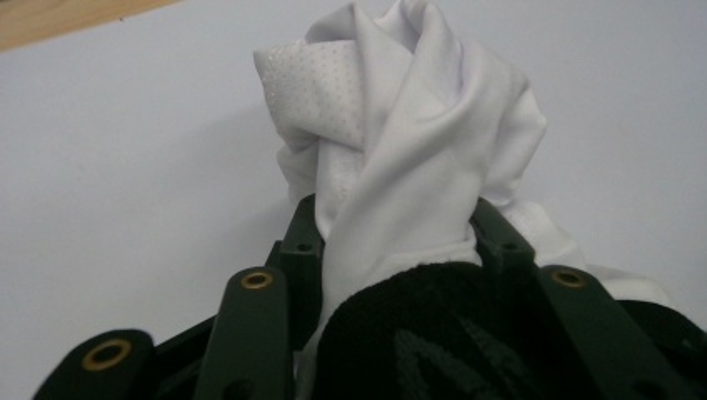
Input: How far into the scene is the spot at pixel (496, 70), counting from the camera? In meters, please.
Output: 0.085 m
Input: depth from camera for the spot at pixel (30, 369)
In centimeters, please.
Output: 11.4 cm
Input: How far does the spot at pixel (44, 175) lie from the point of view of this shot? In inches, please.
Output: 6.0 in
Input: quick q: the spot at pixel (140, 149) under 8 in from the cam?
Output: Yes
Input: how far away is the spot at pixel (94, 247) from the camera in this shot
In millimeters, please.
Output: 136 mm
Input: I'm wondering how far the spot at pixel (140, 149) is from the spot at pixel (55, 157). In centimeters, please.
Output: 3.5 cm
